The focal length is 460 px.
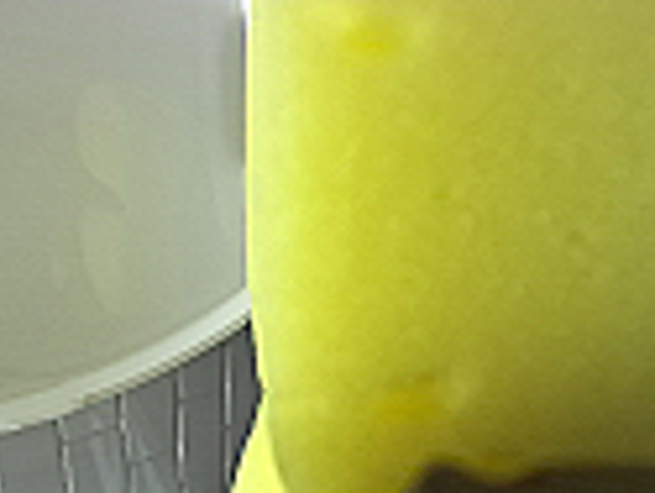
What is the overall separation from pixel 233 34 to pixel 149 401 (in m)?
0.561

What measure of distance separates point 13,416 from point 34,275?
8.3cm

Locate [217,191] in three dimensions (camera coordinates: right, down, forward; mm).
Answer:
(-74, -37, 304)

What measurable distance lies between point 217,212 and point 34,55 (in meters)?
0.138

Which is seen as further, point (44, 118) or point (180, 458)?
point (180, 458)

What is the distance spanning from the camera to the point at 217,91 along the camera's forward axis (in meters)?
0.291

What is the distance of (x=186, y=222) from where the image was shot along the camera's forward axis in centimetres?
29.9

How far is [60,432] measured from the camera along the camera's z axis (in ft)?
1.930

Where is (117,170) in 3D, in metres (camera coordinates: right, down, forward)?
(-0.130, -0.047, 0.276)

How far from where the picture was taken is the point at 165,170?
0.288m

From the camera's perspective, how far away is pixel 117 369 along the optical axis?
28.4 centimetres

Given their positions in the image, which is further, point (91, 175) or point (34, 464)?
point (34, 464)

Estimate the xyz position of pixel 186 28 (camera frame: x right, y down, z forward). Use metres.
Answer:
(-0.087, -0.134, 0.278)

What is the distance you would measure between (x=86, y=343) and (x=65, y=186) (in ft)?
0.324

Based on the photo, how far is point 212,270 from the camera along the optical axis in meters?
0.310

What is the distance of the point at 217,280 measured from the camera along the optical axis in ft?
1.025

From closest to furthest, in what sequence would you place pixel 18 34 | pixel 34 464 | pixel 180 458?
1. pixel 18 34
2. pixel 34 464
3. pixel 180 458

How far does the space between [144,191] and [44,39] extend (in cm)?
10.0

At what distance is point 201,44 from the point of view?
0.926ft

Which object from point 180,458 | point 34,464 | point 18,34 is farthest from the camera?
point 180,458

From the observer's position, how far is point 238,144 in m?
0.303

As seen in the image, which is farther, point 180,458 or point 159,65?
point 180,458

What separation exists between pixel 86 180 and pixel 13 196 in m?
0.040
